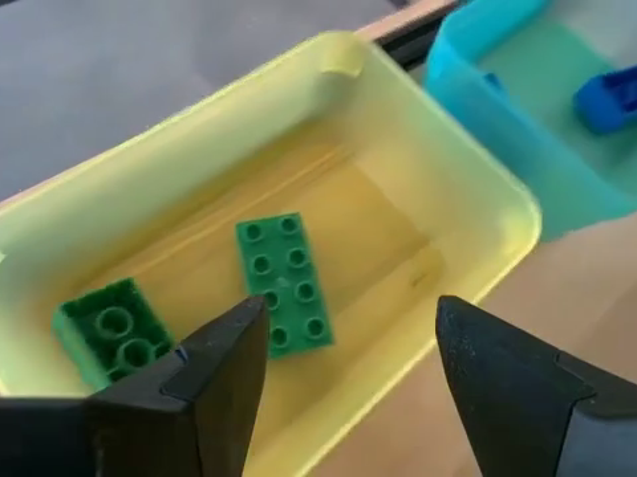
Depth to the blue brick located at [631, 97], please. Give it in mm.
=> approx. 263 millimeters
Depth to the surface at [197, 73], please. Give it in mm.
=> approx. 1163 millimeters
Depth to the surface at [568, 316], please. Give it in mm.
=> approx. 227 millimeters
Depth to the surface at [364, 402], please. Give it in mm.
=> approx. 138 millimeters
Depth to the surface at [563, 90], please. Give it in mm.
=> approx. 288 millimeters
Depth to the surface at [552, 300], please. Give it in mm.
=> approx. 229 millimeters
